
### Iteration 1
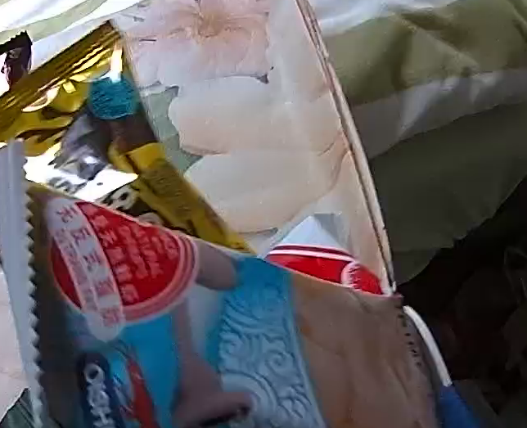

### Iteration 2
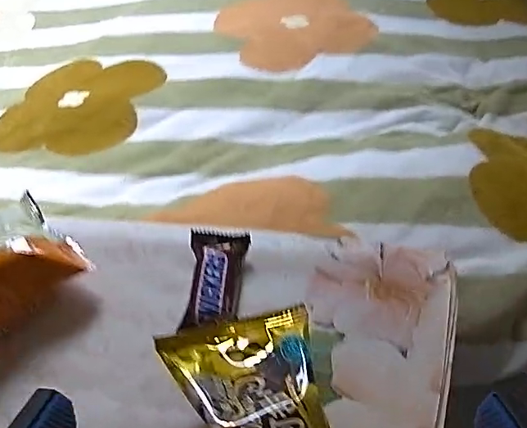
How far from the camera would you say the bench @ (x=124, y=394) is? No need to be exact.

About 0.27m.

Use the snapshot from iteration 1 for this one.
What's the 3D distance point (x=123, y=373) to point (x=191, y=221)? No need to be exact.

I'd say 0.09m.

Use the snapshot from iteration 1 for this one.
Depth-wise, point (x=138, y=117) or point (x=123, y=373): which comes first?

Going with point (x=123, y=373).

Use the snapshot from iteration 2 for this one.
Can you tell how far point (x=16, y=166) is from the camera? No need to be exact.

That's 0.66m.

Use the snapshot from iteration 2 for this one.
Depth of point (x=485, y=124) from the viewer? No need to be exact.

The camera is 0.64m from point (x=485, y=124).

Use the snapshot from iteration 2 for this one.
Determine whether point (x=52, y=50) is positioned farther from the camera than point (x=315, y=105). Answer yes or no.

yes

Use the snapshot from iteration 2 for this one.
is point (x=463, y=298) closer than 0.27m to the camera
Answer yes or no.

no

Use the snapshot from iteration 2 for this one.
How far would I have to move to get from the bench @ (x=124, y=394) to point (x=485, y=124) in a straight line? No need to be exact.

roughly 0.58m

